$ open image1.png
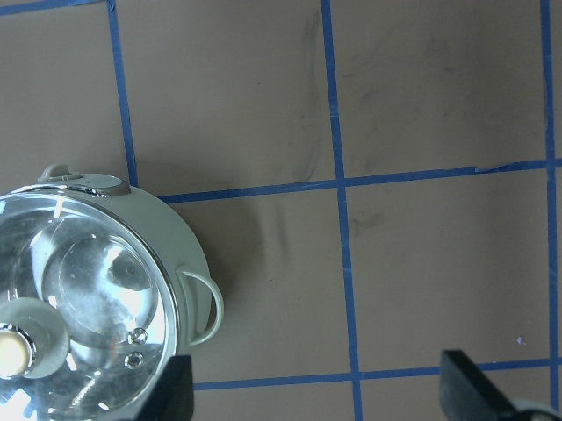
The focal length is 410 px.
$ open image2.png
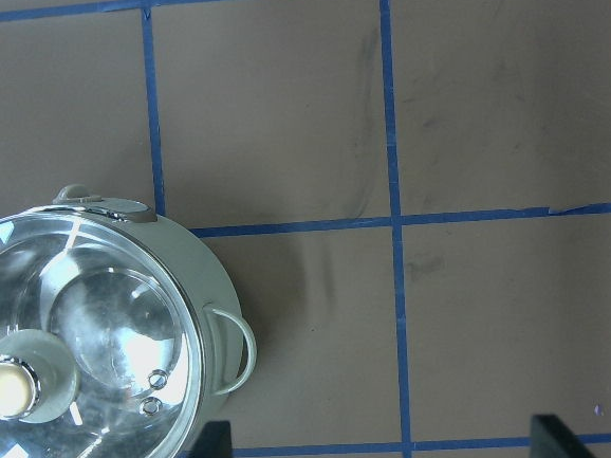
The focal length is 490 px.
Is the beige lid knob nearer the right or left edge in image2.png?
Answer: left
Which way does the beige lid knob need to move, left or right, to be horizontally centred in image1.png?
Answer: right
